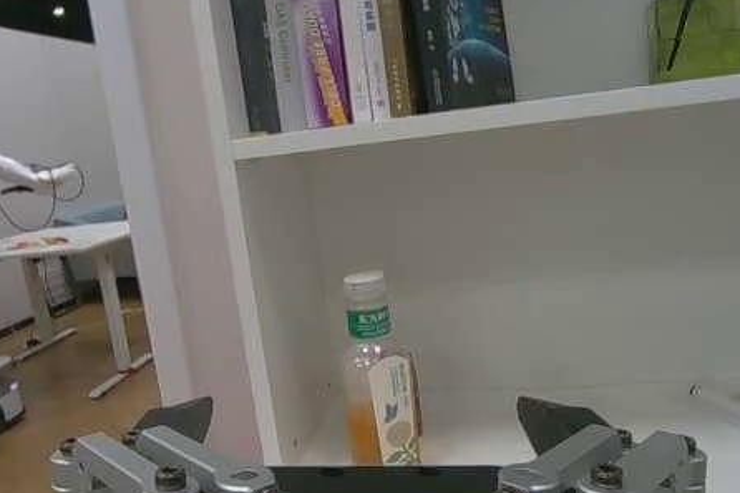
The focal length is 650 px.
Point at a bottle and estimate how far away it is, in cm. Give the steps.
Position in the image: (380, 370)
Edge pixels: (344, 372), (411, 365)
Span in the image = √((411 - 344)² + (372 - 365)²) = 67 px
Actual span ≈ 6.5 cm
Depth = focal length · actual span / span in the image = 650 · 6.5 / 67 = 63.1 cm
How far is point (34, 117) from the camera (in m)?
5.074
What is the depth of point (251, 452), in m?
0.910
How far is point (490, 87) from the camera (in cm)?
66.5
